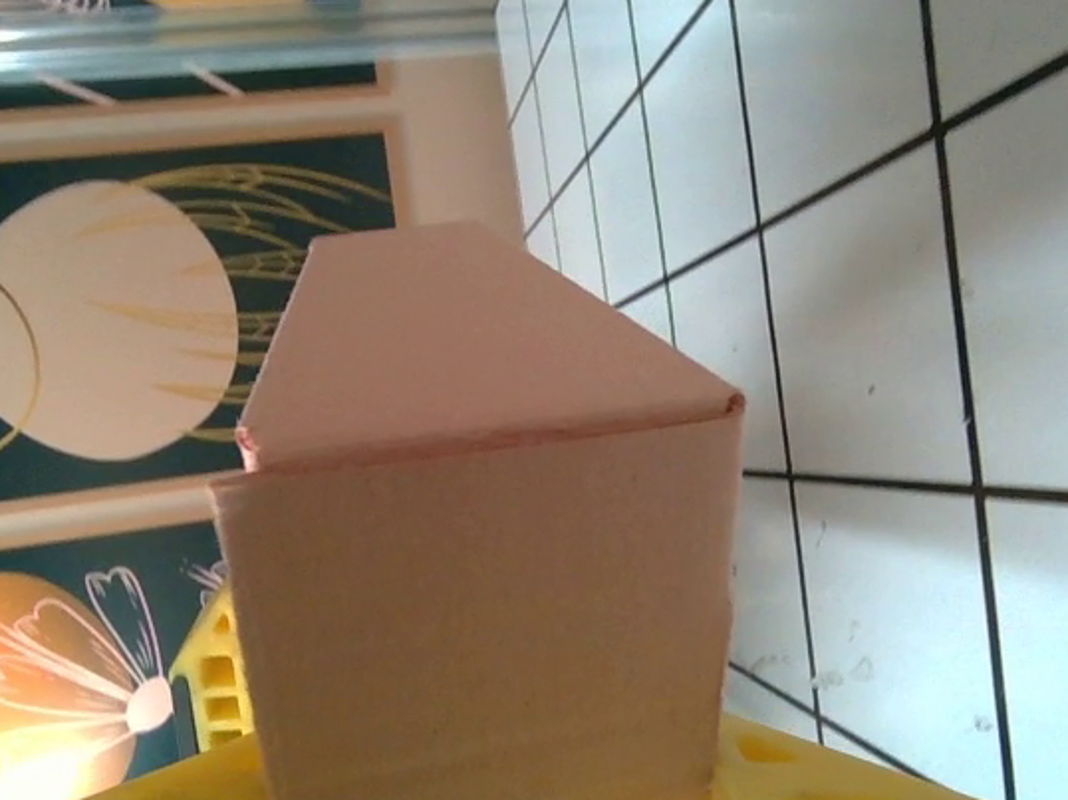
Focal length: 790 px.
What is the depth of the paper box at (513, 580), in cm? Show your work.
True size ≈ 4.1 cm
Endpoints: (233, 580), (729, 580)
Size in the image = 729 - 233 = 496 px
Depth = focal length * true size / size in the image = 790 * 4.1 / 496 = 6.5 cm
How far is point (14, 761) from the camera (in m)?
0.721
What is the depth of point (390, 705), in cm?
6.6
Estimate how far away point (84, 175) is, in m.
0.716
